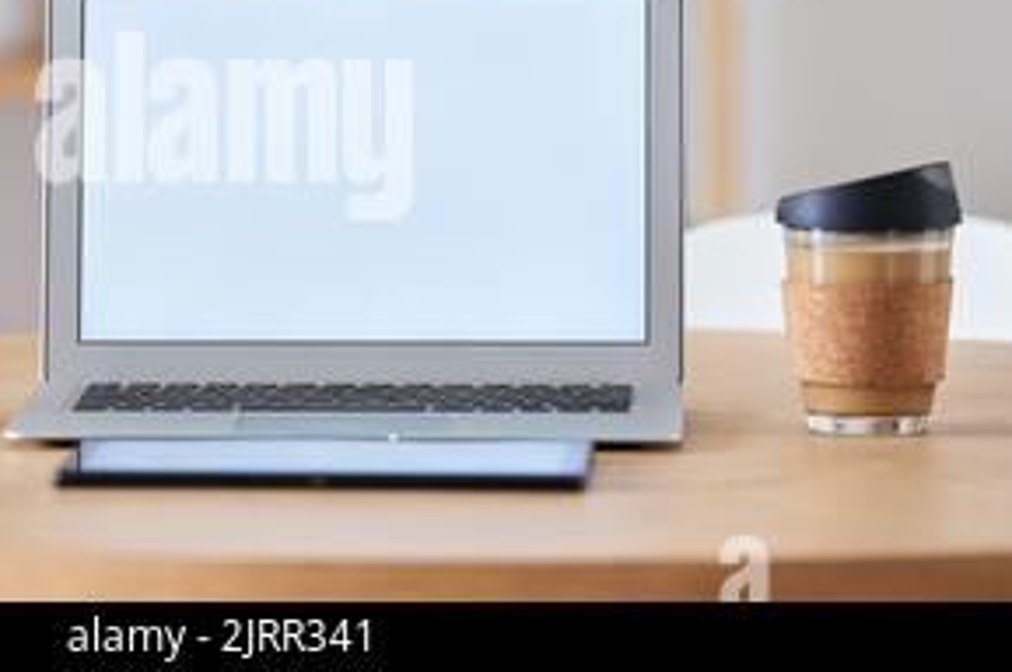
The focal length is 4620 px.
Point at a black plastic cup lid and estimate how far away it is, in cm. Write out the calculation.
Location: (877, 201)
Opposite edges: (779, 211), (954, 194)
Size in the image = √((954 − 779)² + (211 − 194)²) = 176 px
True size ≈ 8.7 cm
Depth = focal length × true size / size in the image = 4620 × 8.7 / 176 = 228.4 cm
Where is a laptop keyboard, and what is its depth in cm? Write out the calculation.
Location: (341, 397)
Opposite edges: (82, 397), (628, 404)
Size in the image = √((628 − 82)² + (404 − 397)²) = 546 px
True size ≈ 27.9 cm
Depth = focal length × true size / size in the image = 4620 × 27.9 / 546 = 236.1 cm
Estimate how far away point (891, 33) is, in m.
4.048
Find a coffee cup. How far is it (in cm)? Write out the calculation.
Location: (870, 299)
Opposite edges: (859, 432), (880, 176)
Size in the image = √((880 − 859)² + (432 − 176)²) = 257 px
True size ≈ 12.8 cm
Depth = focal length × true size / size in the image = 4620 × 12.8 / 257 = 230.1 cm
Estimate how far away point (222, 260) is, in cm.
241.8
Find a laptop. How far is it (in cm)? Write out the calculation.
Location: (358, 197)
Opposite edges: (50, 204), (681, 190)
Size in the image = √((681 − 50)² + (204 − 190)²) = 631 px
True size ≈ 32.9 cm
Depth = focal length × true size / size in the image = 4620 × 32.9 / 631 = 240.9 cm
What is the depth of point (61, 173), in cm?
242.1
